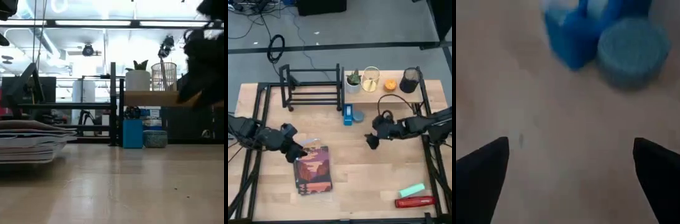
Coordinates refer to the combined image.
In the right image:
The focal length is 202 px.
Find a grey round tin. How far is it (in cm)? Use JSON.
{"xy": [632, 50], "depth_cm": 18.5}
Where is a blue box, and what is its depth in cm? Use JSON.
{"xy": [575, 32], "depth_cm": 18.8}
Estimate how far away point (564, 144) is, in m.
0.197
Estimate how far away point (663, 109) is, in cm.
19.3
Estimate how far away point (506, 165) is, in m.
0.102
